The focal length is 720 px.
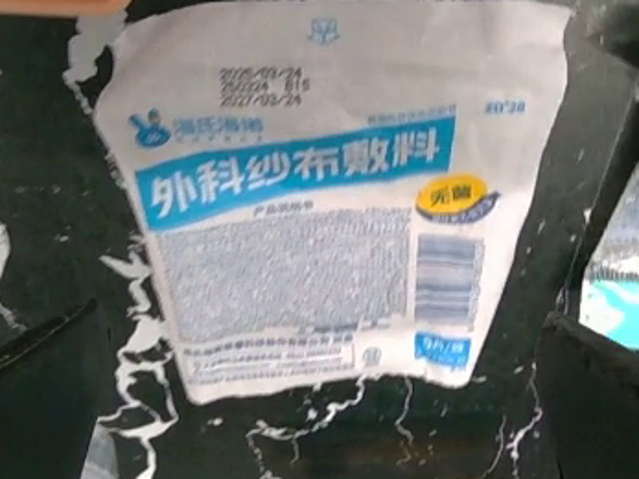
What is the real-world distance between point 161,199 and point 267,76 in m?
0.04

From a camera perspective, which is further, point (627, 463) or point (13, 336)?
point (13, 336)

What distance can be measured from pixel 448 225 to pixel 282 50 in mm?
59

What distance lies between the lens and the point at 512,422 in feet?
0.81

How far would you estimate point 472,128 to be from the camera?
0.503 feet

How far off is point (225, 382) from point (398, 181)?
78mm

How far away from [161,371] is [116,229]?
5.6 cm

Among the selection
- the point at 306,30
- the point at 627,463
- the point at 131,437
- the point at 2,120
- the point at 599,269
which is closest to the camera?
the point at 627,463

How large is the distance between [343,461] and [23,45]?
0.17m

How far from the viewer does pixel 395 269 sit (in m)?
0.18

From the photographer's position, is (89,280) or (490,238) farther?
(89,280)

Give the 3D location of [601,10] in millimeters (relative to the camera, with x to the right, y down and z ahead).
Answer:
(63, -51, 159)

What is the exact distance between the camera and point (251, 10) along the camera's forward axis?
14.4 cm

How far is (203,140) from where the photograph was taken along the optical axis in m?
0.16

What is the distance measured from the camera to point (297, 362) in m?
0.20

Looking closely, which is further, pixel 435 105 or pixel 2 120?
pixel 2 120

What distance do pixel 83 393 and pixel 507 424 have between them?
0.16 m

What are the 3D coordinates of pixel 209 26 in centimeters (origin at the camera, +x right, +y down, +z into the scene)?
(-2.2, -4.3, 14.5)

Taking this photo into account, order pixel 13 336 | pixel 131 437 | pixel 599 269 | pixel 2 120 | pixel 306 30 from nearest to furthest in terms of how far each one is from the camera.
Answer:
pixel 306 30, pixel 2 120, pixel 599 269, pixel 13 336, pixel 131 437

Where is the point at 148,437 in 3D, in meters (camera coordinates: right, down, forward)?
(-0.058, 0.068, 0.248)

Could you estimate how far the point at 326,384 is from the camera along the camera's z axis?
23.4 centimetres

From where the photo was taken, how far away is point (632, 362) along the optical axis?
0.355ft

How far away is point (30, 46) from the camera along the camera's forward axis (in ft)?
0.53
